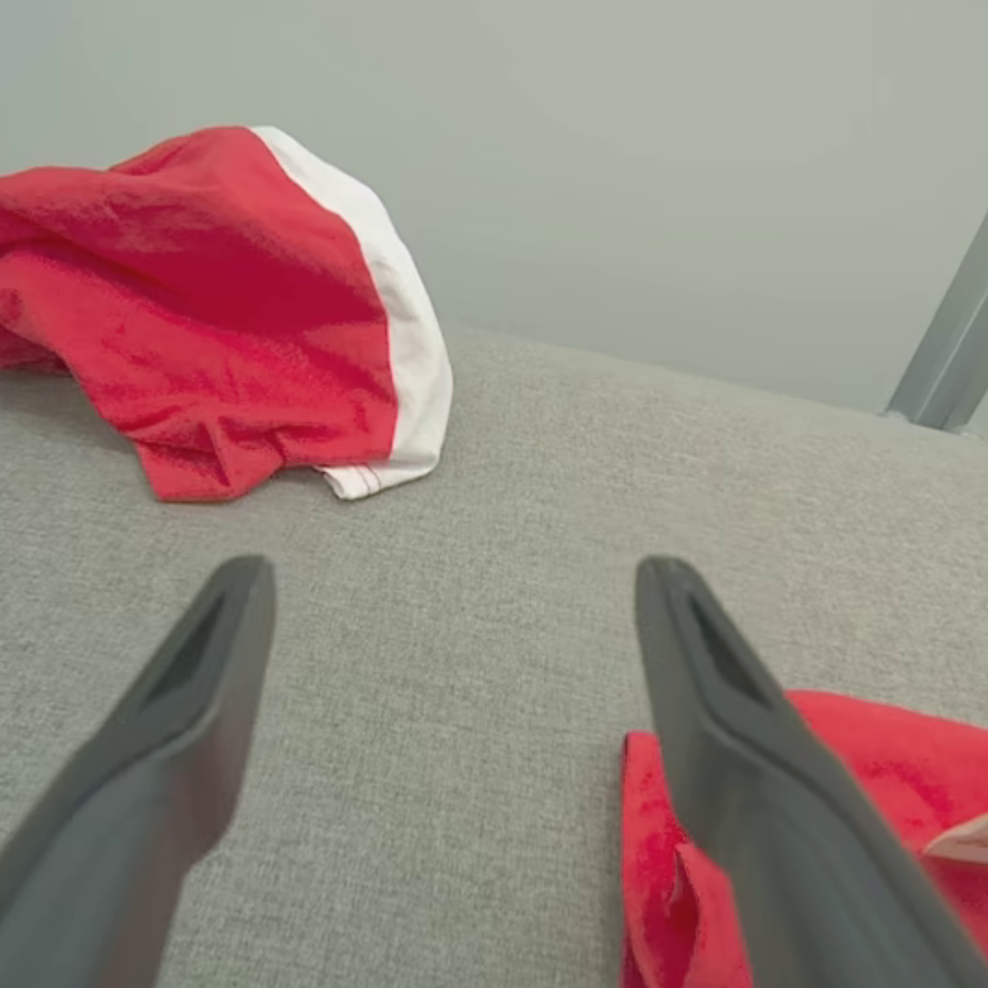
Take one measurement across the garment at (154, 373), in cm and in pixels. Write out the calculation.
Actual size ≈ 11.6 cm
Edges: (108, 168), (183, 499)
Size in the image = √((183 − 108)² + (499 − 168)²) = 339 px
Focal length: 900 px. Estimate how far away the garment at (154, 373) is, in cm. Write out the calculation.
Depth = focal length × actual size / size in the image = 900 × 11.6 / 339 = 30.8 cm
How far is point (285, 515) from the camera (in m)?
0.31
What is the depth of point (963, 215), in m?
0.70
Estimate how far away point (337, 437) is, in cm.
32.7
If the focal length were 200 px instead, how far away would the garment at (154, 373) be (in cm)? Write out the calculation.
Depth = focal length × actual size / size in the image = 200 × 11.6 / 339 = 6.8 cm
